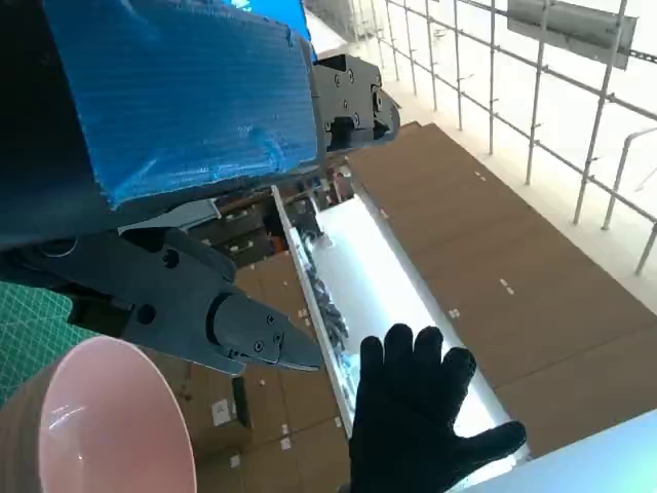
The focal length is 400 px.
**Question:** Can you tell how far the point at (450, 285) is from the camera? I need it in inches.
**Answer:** 89.8 inches

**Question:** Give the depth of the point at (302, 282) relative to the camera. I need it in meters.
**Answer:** 2.666 meters

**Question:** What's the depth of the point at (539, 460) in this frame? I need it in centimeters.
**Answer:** 95.4 centimeters

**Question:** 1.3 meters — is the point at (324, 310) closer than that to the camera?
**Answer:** no

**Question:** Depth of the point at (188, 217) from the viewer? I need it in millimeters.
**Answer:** 1044 millimeters

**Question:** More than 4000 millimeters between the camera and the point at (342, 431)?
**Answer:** no

